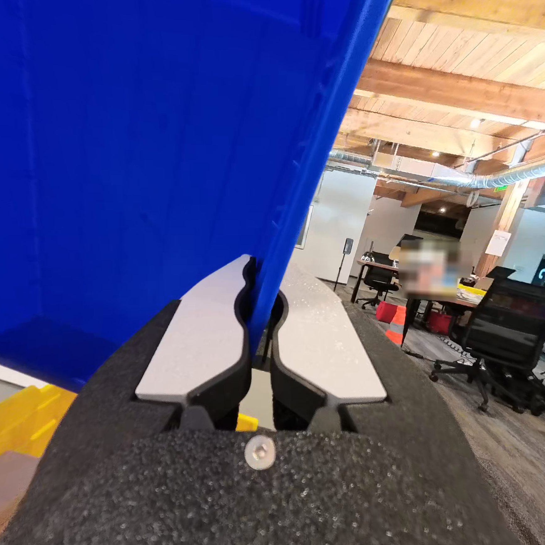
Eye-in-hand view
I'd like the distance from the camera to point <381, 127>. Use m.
About 4.730 meters
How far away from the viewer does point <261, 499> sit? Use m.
About 0.042 meters
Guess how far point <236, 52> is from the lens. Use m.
About 0.143 meters
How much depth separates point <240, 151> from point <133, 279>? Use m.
About 0.035 meters
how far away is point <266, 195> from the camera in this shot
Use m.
About 0.167 meters
